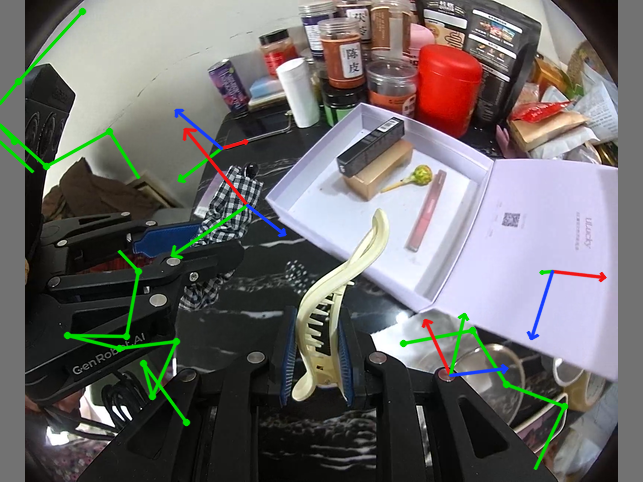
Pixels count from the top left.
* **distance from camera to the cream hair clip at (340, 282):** 9.9 centimeters
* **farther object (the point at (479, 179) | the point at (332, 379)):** The point at (479, 179)
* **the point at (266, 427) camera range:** 21.9 centimeters
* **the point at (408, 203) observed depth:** 28.0 centimeters
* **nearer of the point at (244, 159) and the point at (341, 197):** The point at (341, 197)
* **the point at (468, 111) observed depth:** 24.4 centimeters
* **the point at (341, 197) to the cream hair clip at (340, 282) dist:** 22.4 centimeters
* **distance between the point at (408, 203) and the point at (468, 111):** 19.4 centimeters
